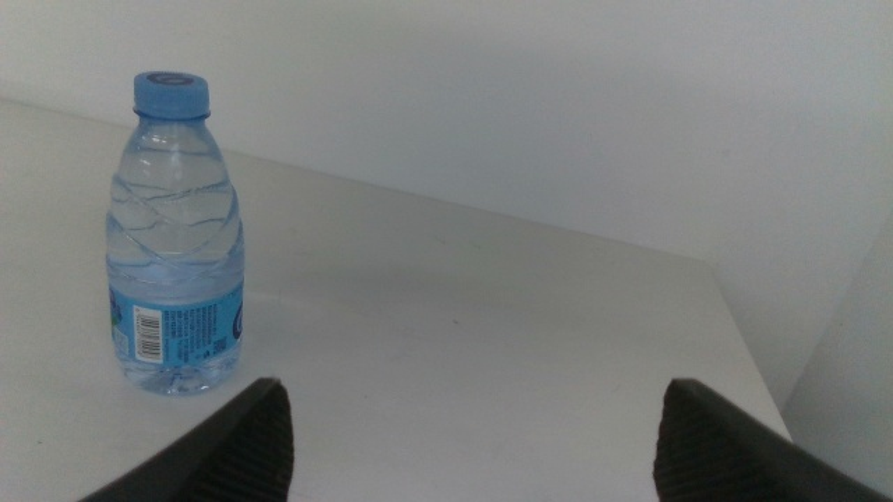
Q: If you stood in front of the camera looking at it, would the bottle at (175, 244) be on your left?
Options: no | yes
A: no
Q: Sweeping your eyes across from the right edge, would the bottle at (175, 244) be seen after or before the midpoint?
Options: after | before
A: after
Q: Rotate this image 180 degrees: would the blue cap at (169, 91) then appear higher than the bottle at (175, 244)?
Options: yes | no
A: no
